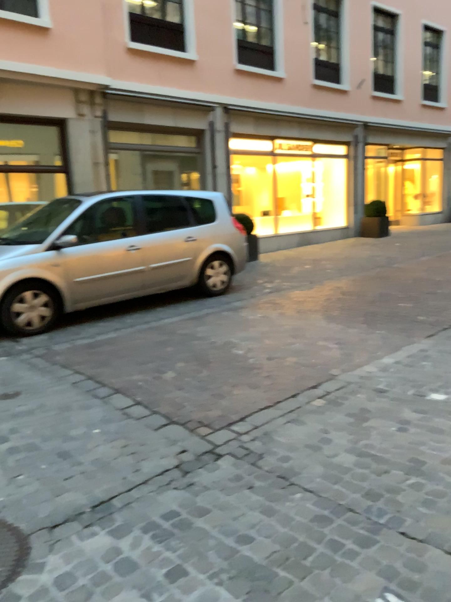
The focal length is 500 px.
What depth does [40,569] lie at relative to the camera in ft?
6.53

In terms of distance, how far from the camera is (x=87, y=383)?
398cm

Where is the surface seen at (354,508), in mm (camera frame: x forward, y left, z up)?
(2219, -575, -942)

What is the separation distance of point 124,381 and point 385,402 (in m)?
1.97

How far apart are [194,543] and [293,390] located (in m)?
1.78

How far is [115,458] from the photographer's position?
9.22ft

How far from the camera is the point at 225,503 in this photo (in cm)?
233

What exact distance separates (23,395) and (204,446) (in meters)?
1.64

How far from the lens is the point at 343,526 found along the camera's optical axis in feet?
6.88

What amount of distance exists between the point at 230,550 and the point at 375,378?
2.17 metres

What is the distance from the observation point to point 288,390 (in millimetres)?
3699

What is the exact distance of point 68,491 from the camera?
2.51 metres

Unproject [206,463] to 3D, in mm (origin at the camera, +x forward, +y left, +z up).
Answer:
(2727, 96, -915)

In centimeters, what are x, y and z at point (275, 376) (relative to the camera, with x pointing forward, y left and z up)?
(398, -40, -65)

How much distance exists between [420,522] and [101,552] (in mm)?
1326

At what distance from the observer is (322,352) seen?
4.47 m

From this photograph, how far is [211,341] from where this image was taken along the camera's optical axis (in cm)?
490

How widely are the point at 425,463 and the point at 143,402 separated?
190cm
